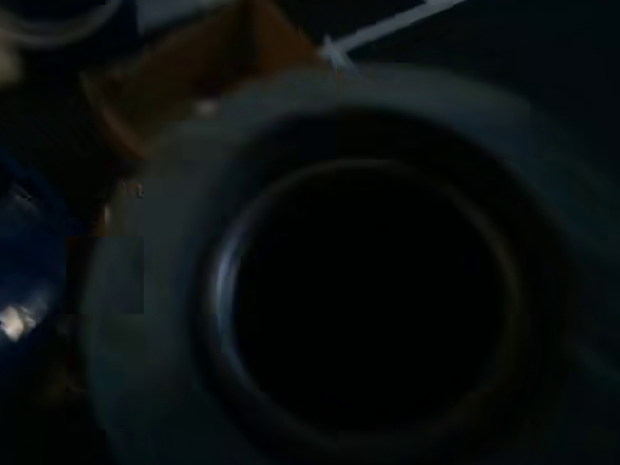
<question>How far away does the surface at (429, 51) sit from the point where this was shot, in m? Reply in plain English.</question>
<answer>Somewhere near 0.995 meters.</answer>
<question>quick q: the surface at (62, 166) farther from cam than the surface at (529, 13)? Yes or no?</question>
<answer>No.</answer>
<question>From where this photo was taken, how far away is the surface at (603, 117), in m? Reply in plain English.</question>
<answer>1.033 meters, roughly.</answer>
